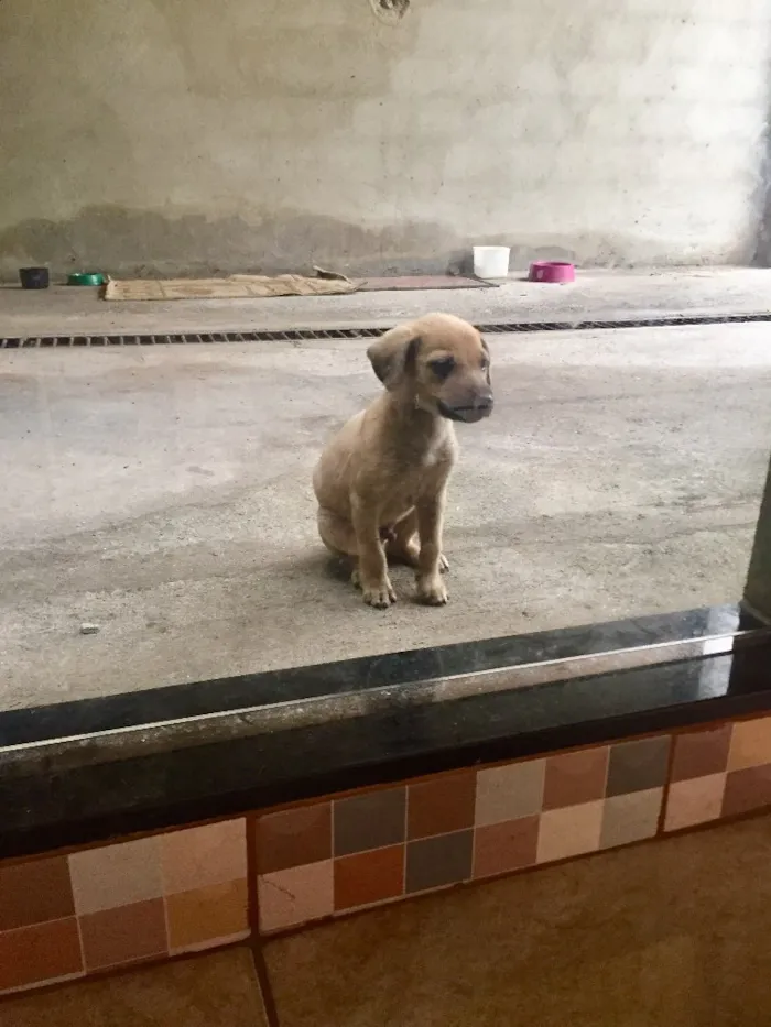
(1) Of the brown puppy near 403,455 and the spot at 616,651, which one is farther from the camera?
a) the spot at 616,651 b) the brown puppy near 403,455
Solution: b
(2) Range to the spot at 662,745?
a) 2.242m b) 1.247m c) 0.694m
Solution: b
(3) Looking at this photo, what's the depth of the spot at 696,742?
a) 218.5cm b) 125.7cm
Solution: b
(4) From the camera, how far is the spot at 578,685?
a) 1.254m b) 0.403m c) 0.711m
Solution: a
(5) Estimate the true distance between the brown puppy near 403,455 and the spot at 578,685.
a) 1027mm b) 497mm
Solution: b
